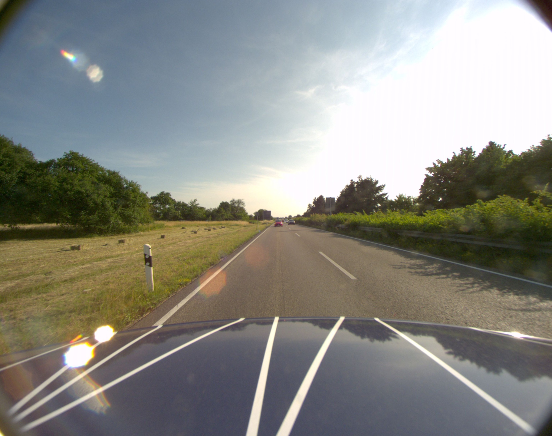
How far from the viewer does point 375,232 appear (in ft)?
43.2

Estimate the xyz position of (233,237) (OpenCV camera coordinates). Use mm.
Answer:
(-4517, 1787, 19967)

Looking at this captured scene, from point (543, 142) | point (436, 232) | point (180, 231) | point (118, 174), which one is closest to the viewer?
point (436, 232)

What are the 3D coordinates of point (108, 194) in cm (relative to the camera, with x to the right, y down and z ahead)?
(-2038, -306, 2345)

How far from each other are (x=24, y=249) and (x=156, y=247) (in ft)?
27.9

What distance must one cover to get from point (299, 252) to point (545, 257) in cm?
727

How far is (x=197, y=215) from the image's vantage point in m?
70.8

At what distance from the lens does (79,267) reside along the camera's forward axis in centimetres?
862

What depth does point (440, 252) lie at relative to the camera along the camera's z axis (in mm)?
7723

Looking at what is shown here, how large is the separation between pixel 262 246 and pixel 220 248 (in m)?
2.47

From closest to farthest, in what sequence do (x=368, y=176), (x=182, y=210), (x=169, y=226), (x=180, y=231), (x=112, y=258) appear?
(x=112, y=258) < (x=180, y=231) < (x=169, y=226) < (x=368, y=176) < (x=182, y=210)

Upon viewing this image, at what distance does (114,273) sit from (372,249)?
11310mm

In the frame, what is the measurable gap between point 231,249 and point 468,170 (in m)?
32.4

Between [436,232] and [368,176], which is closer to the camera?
[436,232]

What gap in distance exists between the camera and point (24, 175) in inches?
812

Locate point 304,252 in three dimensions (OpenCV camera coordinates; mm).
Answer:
(1301, 1568, 9382)

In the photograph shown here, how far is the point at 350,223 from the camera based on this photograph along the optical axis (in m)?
17.1

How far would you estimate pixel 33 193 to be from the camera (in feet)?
65.2

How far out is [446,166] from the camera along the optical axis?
87.7 feet

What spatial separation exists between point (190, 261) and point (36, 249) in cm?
1408

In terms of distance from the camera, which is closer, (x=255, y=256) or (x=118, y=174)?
(x=255, y=256)

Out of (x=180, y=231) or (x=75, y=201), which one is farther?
(x=180, y=231)

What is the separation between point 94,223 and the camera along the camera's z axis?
2158cm
